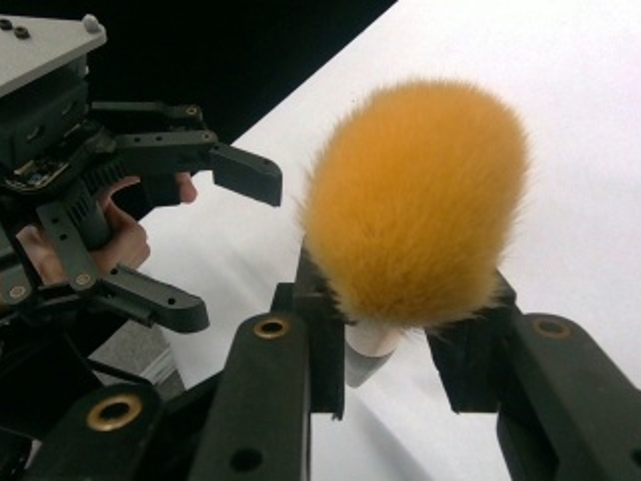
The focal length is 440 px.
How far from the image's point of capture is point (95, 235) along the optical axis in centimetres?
24.1

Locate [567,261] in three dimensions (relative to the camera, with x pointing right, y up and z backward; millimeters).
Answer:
(133, -11, -227)

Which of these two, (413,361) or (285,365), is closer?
(285,365)

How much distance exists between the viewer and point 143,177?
0.233 metres

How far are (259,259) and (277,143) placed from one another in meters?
0.156

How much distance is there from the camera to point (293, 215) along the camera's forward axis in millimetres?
370

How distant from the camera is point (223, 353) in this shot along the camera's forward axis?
12.33 inches

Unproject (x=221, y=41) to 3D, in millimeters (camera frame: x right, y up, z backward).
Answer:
(-215, 436, -960)

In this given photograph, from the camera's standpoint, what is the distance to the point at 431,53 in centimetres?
42.0

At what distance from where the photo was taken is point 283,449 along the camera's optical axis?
0.049m

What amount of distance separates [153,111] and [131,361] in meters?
1.319

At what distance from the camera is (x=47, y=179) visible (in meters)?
0.200

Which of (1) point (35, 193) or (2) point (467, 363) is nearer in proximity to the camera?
(2) point (467, 363)

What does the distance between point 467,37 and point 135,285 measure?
1.245 ft

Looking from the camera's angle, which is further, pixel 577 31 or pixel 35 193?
pixel 577 31

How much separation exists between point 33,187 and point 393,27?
42.5cm

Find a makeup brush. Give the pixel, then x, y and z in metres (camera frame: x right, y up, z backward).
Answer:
[415, 205], at (0.012, 0.004, -0.052)

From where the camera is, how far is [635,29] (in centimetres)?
30.6
